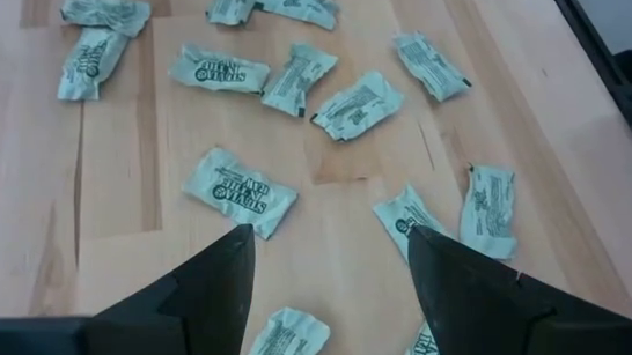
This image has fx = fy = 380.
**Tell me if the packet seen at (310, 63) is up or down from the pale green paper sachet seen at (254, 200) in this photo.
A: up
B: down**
A

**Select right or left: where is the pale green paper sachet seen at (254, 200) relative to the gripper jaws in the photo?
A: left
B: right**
A

